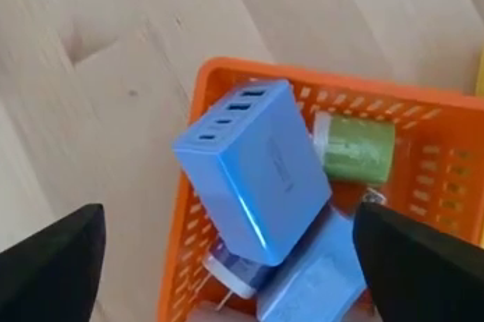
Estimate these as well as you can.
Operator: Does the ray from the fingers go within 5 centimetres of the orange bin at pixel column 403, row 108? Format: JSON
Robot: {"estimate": false}
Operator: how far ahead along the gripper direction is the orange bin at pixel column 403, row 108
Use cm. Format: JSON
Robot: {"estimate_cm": 7.3}
